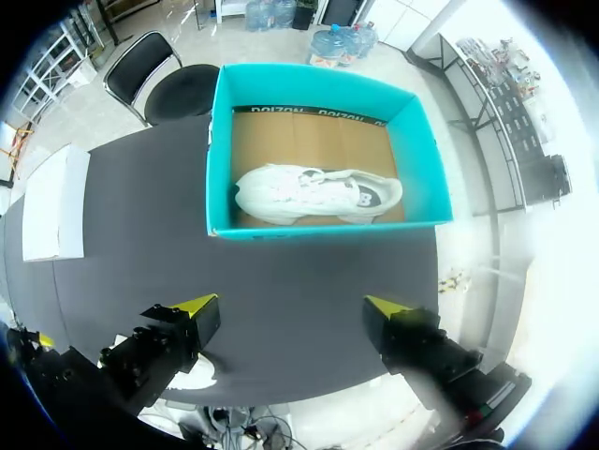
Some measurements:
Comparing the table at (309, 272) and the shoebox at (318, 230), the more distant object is the table.
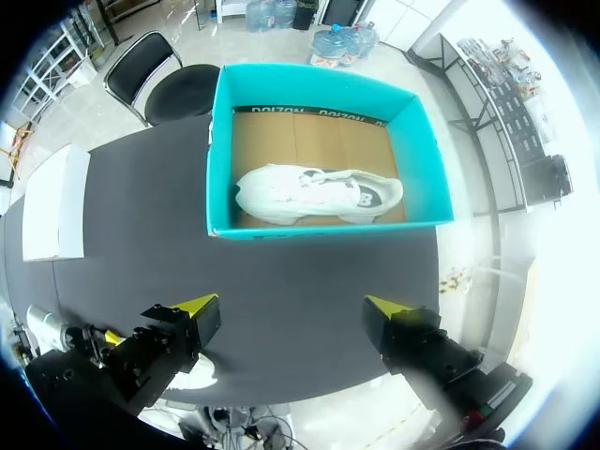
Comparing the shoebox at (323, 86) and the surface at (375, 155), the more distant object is the surface at (375, 155).
